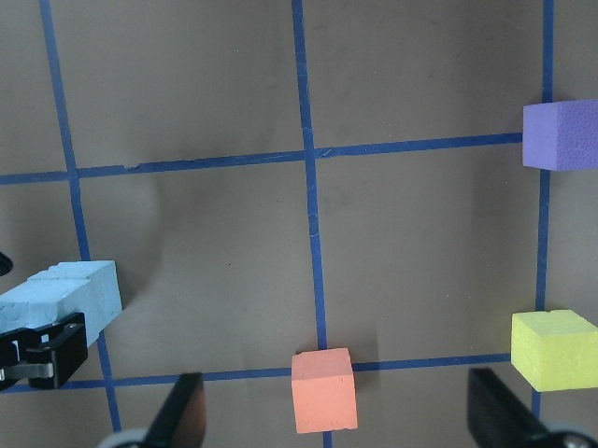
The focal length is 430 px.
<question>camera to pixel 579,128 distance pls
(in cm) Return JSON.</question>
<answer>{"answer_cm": 37.1}</answer>
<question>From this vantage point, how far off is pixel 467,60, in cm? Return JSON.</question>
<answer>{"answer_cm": 42.1}</answer>
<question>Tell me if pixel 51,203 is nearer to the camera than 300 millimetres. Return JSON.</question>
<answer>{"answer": false}</answer>
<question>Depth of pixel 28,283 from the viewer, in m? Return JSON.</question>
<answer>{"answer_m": 0.402}</answer>
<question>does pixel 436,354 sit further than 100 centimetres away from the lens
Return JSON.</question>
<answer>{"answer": false}</answer>
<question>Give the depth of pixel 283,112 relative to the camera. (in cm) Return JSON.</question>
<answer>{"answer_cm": 43.4}</answer>
